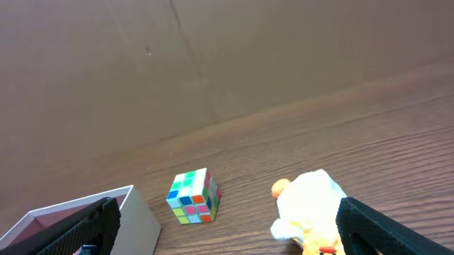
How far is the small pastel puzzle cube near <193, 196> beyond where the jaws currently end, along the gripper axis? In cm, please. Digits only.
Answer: 18.0
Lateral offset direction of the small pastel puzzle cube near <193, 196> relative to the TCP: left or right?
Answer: left
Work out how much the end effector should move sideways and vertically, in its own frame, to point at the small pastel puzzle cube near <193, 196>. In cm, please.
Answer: left: 4.6, down: 15.2
